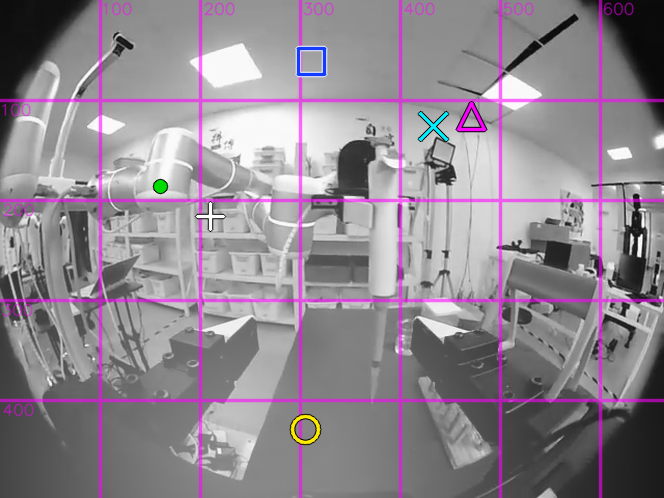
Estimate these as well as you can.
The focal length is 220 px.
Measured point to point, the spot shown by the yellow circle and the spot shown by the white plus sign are 7.2 feet apart.
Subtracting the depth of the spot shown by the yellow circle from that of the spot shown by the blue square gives 4.3 feet.
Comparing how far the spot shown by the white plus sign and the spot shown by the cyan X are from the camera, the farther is the spot shown by the cyan X.
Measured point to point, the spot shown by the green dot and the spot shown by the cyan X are 9.5 feet apart.
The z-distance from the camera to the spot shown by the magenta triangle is 7.4 feet.
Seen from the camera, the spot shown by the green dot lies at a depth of 1.1 feet.
